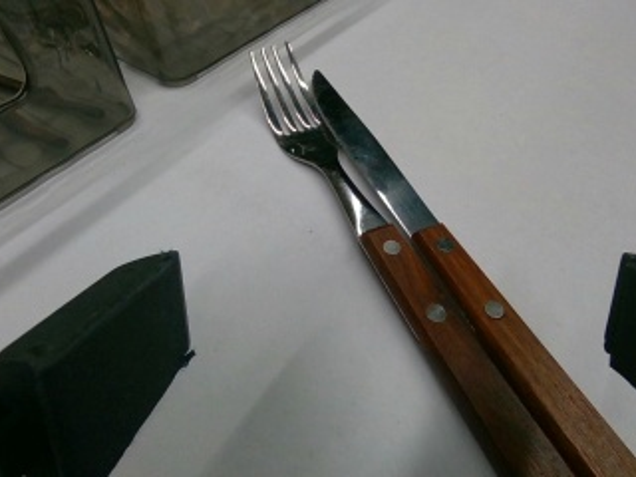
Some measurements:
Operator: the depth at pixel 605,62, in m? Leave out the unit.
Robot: 0.234
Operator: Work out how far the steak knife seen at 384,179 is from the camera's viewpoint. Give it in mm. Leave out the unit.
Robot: 166
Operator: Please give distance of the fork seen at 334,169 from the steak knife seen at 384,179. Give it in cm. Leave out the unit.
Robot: 2.0
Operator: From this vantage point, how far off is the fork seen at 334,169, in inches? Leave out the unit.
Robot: 6.7
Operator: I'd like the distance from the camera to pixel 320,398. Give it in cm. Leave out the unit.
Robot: 12.2
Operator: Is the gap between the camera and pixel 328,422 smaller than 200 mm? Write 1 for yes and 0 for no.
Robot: 1
